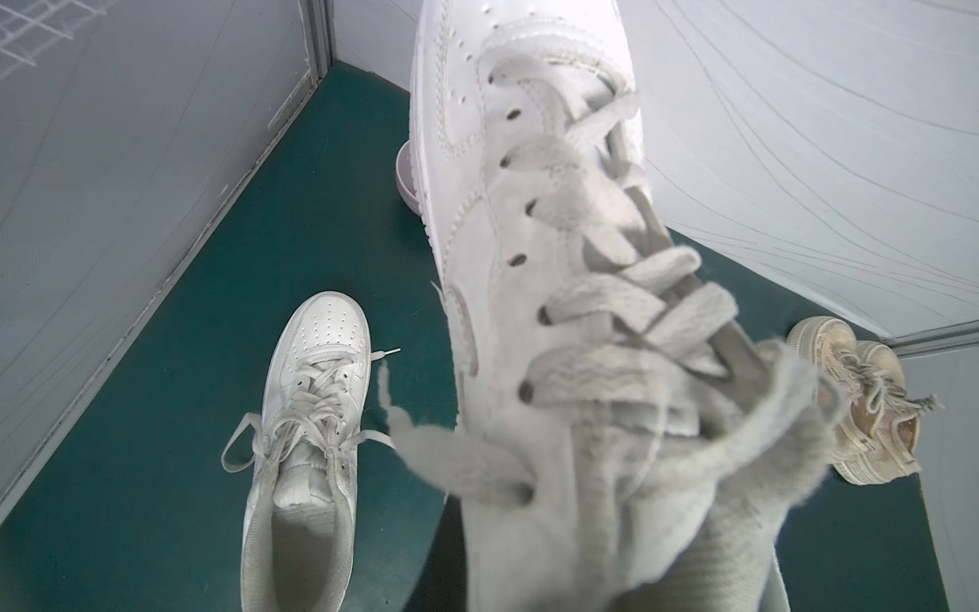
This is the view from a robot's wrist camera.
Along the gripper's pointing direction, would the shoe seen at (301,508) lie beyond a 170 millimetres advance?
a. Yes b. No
b
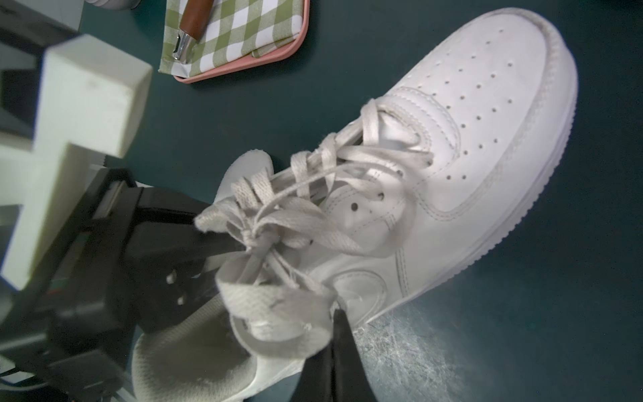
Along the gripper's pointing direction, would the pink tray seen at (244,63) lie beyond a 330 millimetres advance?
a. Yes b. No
b
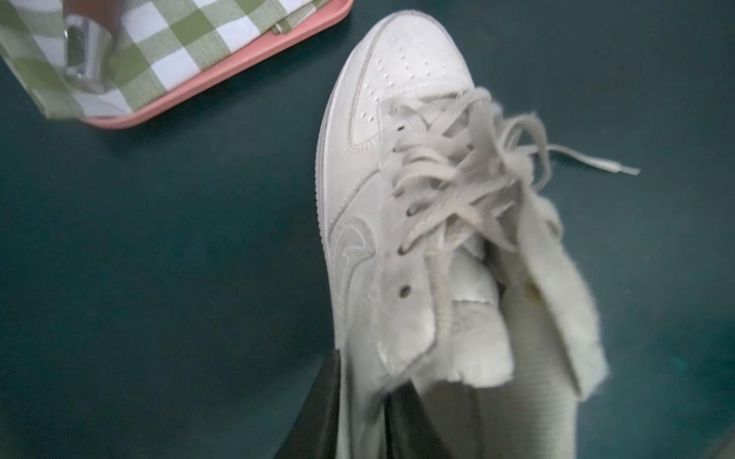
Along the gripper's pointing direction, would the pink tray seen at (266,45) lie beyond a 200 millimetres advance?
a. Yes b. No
b
